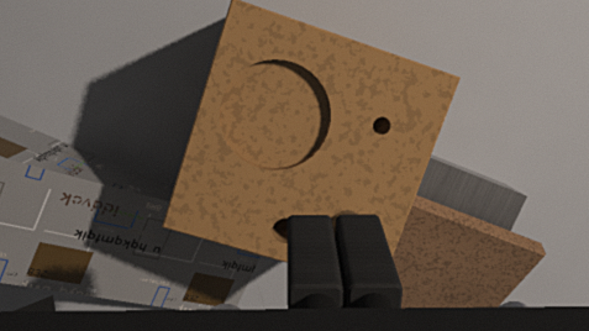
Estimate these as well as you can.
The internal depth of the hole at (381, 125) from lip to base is 1.0 cm.
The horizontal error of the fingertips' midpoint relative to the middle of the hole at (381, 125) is 2.8 cm.
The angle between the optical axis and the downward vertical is 13 degrees.
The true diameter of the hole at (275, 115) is 3.3 cm.
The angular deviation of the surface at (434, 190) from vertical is 90 degrees.
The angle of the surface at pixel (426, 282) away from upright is 67 degrees.
